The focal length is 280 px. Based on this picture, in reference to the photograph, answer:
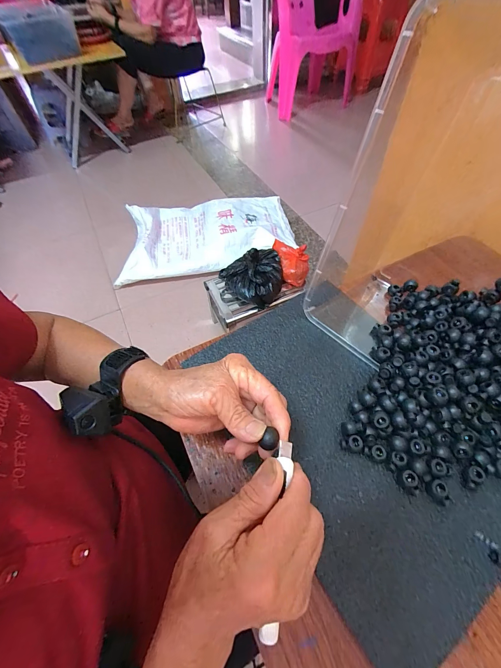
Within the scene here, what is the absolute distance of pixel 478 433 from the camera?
0.284m

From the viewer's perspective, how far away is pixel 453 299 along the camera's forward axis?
1.191 feet

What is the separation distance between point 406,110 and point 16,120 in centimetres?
213.7

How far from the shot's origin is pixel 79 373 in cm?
30.1

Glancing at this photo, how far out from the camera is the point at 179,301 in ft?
3.775

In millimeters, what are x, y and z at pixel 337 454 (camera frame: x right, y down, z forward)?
(89, 124, 291)

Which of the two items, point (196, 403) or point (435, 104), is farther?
point (435, 104)

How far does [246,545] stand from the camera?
168 millimetres

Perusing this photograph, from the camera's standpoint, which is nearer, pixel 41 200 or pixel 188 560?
pixel 188 560

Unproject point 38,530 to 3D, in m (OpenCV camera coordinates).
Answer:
(-0.142, 0.132, 0.190)

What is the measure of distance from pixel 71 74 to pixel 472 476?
197.7 cm

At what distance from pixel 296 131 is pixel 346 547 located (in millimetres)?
2271

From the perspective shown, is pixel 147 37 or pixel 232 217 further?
pixel 147 37

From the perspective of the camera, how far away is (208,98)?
7.359ft

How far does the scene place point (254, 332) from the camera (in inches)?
14.90

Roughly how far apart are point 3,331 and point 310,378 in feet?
1.026

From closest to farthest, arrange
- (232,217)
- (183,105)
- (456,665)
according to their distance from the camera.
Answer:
(456,665)
(232,217)
(183,105)

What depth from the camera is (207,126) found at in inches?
77.11

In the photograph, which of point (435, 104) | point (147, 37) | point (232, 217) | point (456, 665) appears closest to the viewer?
point (456, 665)

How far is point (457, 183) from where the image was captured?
1.610 ft

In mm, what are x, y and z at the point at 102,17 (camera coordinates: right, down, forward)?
(-752, -1610, 1440)

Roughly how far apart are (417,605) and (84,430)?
304 mm

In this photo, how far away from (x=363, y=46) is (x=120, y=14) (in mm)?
1409
